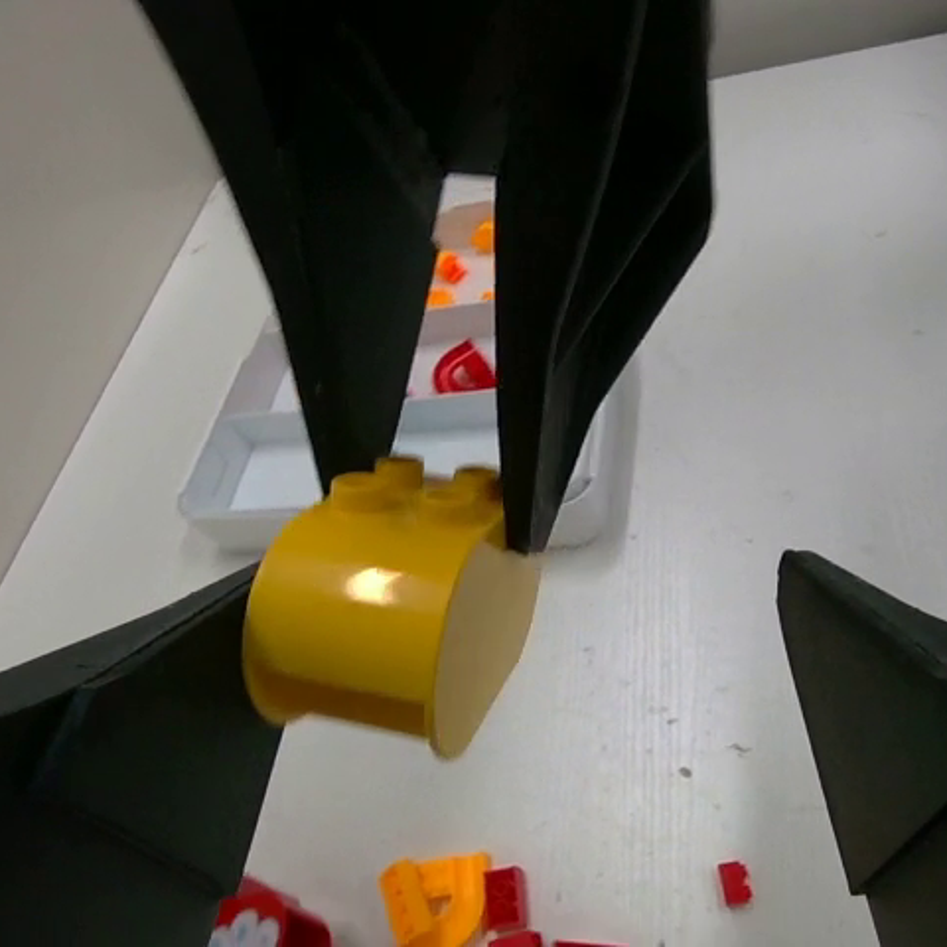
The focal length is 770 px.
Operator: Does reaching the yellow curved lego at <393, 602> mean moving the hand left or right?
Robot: left
